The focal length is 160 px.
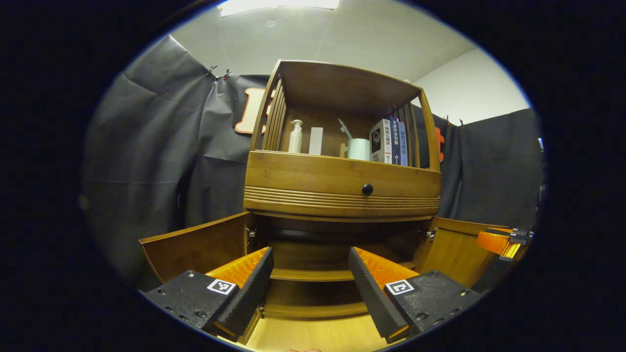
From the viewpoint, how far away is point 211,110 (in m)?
0.580

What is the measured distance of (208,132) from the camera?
585mm

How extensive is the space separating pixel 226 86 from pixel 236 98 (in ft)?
0.401

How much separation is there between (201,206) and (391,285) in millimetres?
765

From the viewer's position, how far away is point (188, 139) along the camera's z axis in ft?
1.668

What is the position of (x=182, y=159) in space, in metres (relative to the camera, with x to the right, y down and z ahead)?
(-0.547, -0.086, 0.490)

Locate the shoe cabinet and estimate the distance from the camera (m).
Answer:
[342,195], 0.234 m

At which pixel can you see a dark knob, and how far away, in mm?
[367, 189], 232 mm

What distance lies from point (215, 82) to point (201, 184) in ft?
2.023

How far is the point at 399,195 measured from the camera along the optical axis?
0.793ft

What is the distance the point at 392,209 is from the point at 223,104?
0.819 metres

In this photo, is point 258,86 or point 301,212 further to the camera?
point 258,86

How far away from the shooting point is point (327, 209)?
9.16 inches

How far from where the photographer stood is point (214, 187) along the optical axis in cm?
61.4

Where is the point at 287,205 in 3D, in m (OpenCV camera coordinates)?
(-0.037, 0.047, 0.228)

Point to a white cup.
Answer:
(359, 148)

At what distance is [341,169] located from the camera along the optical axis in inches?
9.16

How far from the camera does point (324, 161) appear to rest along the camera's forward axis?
0.756 ft

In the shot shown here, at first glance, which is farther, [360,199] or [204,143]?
[204,143]

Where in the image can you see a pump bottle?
(295, 137)
